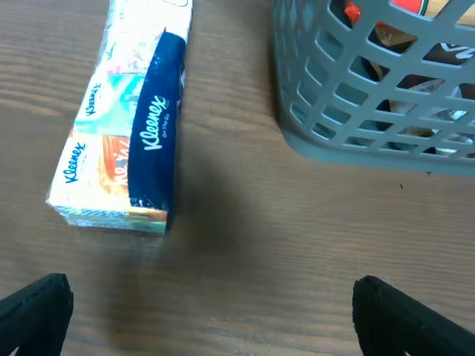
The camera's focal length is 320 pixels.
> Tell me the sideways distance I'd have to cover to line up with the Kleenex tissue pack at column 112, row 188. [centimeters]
6.2 cm to the left.
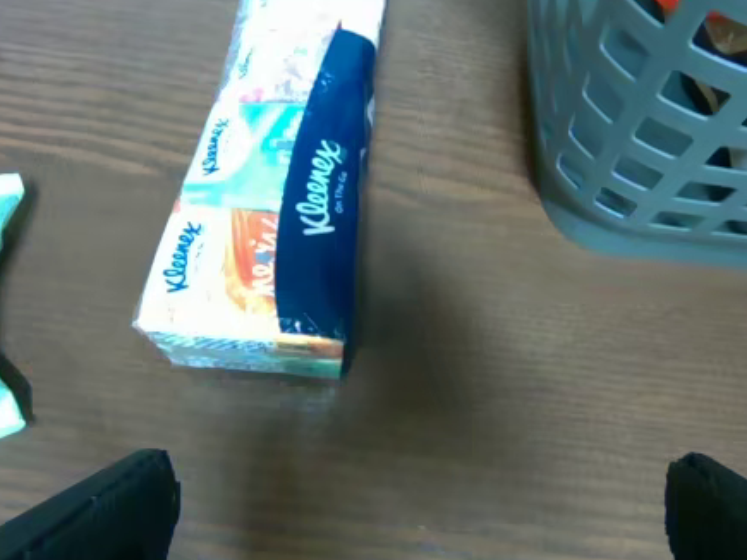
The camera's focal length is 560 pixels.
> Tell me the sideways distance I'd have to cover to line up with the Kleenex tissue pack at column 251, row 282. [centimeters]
6.1 cm to the left.
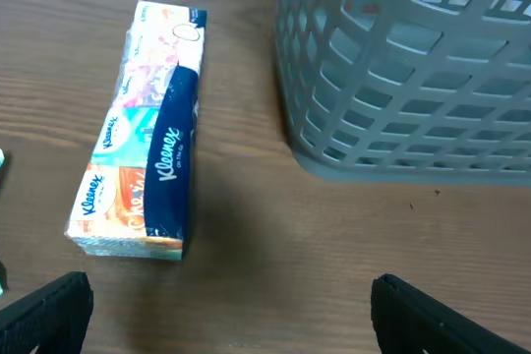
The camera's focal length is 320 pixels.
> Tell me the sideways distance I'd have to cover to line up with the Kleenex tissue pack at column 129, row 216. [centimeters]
6.6 cm to the left.
